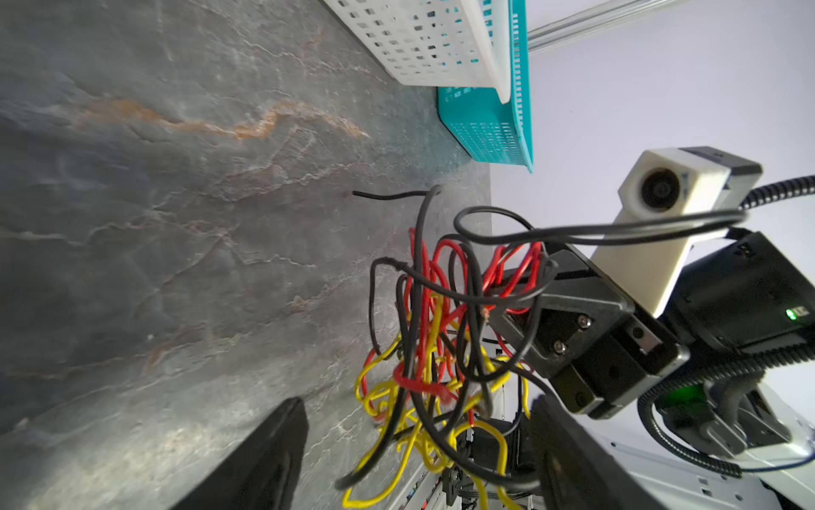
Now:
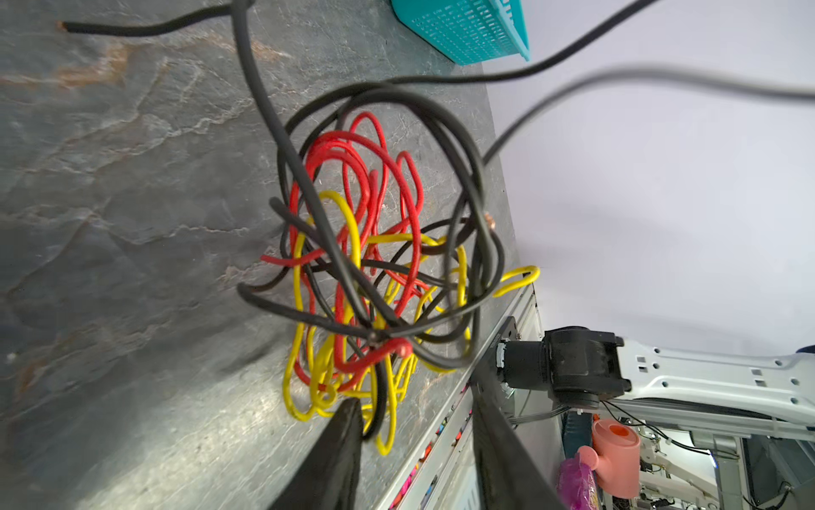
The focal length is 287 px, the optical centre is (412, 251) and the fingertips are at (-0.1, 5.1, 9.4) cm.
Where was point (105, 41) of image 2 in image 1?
[266, 109]
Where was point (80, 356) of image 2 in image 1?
[189, 348]
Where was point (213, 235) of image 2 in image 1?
[293, 266]
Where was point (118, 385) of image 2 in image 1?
[205, 380]
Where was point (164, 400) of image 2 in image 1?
[229, 403]
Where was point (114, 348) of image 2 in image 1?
[210, 347]
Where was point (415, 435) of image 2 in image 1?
[392, 493]
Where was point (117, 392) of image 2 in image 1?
[203, 386]
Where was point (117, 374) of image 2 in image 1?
[207, 370]
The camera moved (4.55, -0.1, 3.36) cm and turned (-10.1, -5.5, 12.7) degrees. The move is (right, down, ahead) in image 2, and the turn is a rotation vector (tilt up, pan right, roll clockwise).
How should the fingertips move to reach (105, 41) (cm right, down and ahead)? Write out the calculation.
Same point in image 1: (266, 109)
Lens distortion: small
Without the rotation = (266, 109) rotated by (10.1, 5.5, -12.7) degrees = (253, 85)
Shift in x = 253 - 105 = 148 px
Pixels from centre = 253 - 412 = -159 px
Depth = (focal length * move right - pixels from centre * move ahead) / shift = (287 * 4.55 - (-159) * 3.36) / 148 = (1305.85 - (-534.24)) / 148 = 1840.09 / 148 = 12.4 cm
Right of the camera ~ -13.3 cm
Down from the camera ~ -8.5 cm
Offset = (right, down, depth) - fingertips = (-13.3, -8.5, 12.4) - (-0.1, 5.1, 9.4) = (-13.2, -13.6, 3.0) cm
Between the fingers? no
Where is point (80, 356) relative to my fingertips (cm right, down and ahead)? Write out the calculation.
Same point in image 1: (189, 348)
Lens distortion: small
Without the rotation = (189, 348) rotated by (10.1, 5.5, -12.7) degrees = (258, 329)
Shift in x = 258 - 80 = 178 px
Pixels from centre = 258 - 412 = -154 px
Depth = (focal length * move right - pixels from centre * move ahead) / shift = (287 * 4.55 - (-154) * 3.36) / 178 = (1305.85 - (-517.44)) / 178 = 1823.29 / 178 = 10.2 cm
Right of the camera ~ -11.9 cm
Down from the camera ~ 3.5 cm
Offset = (right, down, depth) - fingertips = (-11.9, 3.5, 10.2) - (-0.1, 5.1, 9.4) = (-11.8, -1.6, 0.8) cm
Between the fingers? no
